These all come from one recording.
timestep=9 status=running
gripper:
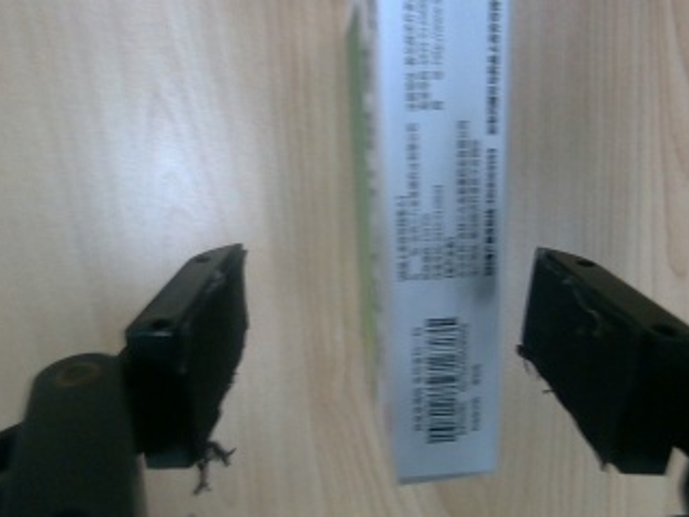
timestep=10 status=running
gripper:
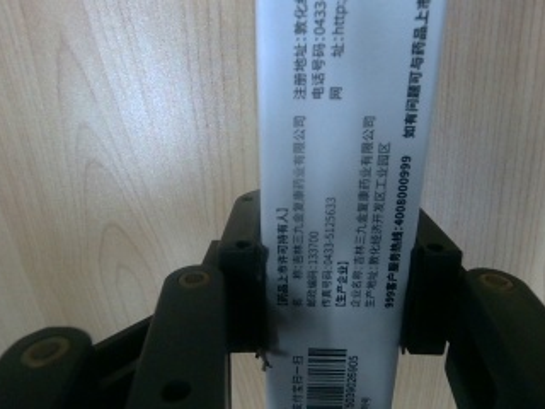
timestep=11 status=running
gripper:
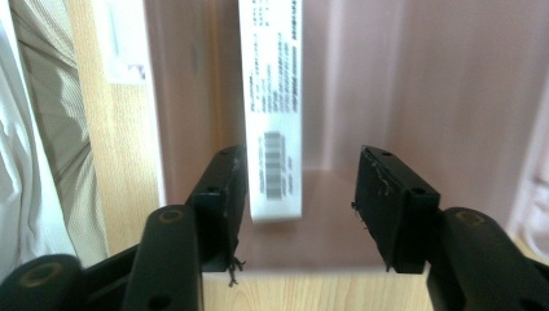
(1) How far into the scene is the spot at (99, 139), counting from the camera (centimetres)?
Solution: 23.8 centimetres
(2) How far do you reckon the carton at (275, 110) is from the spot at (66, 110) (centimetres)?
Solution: 24.4 centimetres
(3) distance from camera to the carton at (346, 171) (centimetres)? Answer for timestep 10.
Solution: 6.5 centimetres
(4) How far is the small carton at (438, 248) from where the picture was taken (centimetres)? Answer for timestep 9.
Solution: 11.1 centimetres
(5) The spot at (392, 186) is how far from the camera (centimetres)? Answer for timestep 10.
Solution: 6.6 centimetres
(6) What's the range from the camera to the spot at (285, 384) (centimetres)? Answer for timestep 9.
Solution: 22.5 centimetres
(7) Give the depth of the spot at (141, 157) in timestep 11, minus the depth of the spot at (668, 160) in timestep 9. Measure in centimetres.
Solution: 4.1 centimetres
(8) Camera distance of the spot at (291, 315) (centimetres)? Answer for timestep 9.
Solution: 21.5 centimetres
